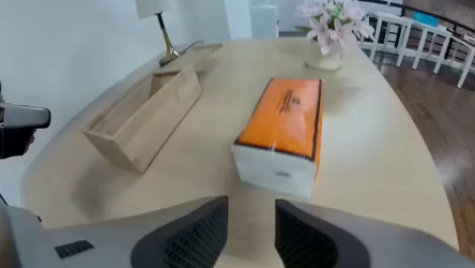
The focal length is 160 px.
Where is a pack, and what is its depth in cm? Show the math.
Location: (284, 120)
Edge pixels: (239, 134), (319, 139)
Size in the image = √((319 - 239)² + (139 - 134)²) = 80 px
Physical size ≈ 8.2 cm
Depth = focal length × physical size / size in the image = 160 × 8.2 / 80 = 16.4 cm
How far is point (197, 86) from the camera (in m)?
0.36
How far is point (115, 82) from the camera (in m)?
0.58
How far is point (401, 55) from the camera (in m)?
2.04
